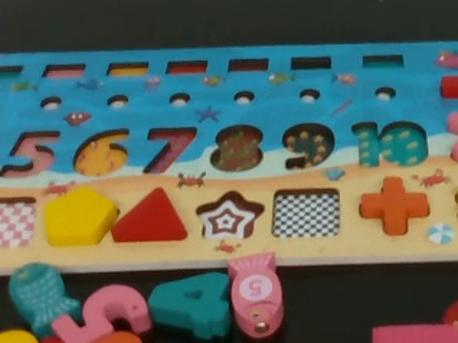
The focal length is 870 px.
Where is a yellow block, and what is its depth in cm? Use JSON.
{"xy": [82, 215], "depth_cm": 44.7}
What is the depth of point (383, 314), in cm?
40.3
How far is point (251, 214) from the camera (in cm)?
45.2
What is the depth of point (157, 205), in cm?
45.5
